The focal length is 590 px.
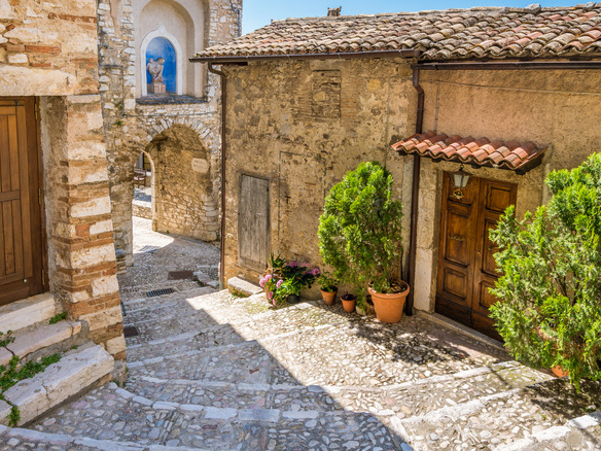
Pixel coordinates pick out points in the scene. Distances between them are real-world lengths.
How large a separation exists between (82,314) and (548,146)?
4710mm

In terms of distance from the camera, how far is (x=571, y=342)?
499cm

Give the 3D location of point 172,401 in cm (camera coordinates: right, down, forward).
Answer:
(-115, 157, 529)

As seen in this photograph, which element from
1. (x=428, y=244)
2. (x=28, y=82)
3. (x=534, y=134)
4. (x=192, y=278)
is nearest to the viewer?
(x=28, y=82)

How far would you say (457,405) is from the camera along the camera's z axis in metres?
5.15

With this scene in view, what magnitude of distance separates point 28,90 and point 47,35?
48 cm

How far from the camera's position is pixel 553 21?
21.3 ft

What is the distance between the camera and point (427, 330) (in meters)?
7.08

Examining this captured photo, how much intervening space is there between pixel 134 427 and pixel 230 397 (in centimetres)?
103

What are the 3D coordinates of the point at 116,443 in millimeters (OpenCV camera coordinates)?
(-1329, 1574, 4251)

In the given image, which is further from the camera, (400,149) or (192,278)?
(192,278)

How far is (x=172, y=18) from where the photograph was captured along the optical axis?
14963 mm

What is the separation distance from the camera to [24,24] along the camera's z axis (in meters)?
4.59

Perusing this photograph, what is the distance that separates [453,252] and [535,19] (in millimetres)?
2816

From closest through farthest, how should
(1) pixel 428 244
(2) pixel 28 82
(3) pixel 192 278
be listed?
1. (2) pixel 28 82
2. (1) pixel 428 244
3. (3) pixel 192 278

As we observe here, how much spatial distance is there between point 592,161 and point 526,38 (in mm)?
1587

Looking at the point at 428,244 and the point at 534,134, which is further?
the point at 428,244

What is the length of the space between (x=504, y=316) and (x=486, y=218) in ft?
5.03

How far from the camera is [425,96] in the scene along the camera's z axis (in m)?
6.98

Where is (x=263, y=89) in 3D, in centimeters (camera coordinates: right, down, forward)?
(-56, -208, 903)

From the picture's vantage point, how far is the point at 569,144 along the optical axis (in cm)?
574

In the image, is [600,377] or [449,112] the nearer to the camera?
[600,377]

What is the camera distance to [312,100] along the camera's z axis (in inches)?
326
